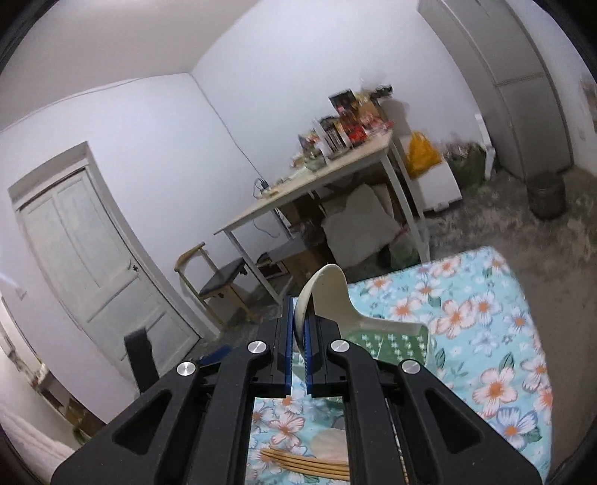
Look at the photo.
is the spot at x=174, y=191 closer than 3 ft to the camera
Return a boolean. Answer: false
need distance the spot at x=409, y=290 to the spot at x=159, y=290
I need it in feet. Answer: 6.5 ft
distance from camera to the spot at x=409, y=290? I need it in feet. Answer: 1.3 ft
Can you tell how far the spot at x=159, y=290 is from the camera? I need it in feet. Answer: 5.7 ft
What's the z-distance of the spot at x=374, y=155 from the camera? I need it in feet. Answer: 2.8 ft
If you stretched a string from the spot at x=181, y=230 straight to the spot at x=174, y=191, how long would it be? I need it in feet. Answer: 1.2 ft
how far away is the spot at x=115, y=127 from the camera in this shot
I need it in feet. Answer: 4.7 ft
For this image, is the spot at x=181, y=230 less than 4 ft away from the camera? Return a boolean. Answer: false
